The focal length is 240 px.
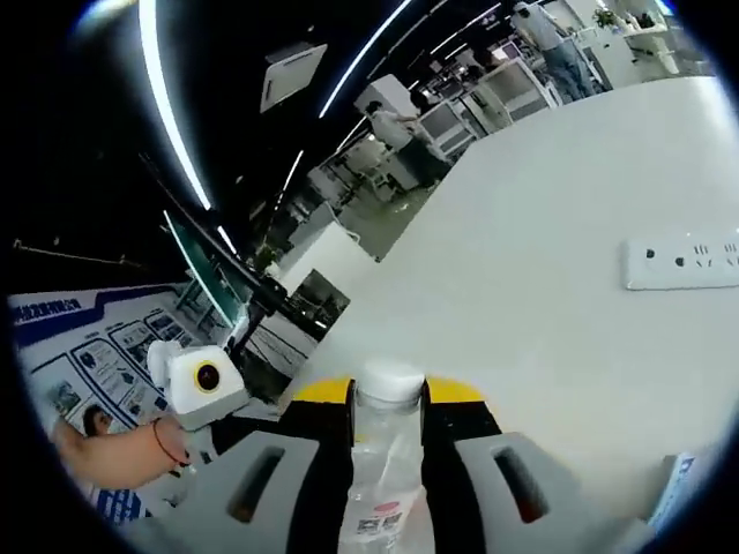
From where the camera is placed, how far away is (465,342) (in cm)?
21.5

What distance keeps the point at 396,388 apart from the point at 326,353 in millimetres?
327

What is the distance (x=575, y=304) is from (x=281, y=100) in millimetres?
3862

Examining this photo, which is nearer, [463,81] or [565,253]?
[565,253]

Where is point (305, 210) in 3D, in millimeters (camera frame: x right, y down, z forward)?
(-1703, -1294, 5128)

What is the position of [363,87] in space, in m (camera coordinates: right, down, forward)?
(-0.432, -4.111, 4.385)

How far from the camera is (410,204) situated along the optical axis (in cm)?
345.3

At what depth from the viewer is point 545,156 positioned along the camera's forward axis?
0.33m

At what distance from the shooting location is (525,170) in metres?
0.35

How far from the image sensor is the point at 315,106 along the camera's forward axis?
399.0cm

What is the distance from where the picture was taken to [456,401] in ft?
0.28

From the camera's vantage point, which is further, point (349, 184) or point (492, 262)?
point (349, 184)

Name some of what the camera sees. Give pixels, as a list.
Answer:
- power strip (681,263)

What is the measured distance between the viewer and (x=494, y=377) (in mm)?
165

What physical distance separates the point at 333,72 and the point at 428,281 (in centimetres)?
457.4

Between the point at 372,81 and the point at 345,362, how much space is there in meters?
5.85

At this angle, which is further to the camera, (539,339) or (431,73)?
(431,73)

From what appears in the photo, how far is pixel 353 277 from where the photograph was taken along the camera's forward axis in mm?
1896
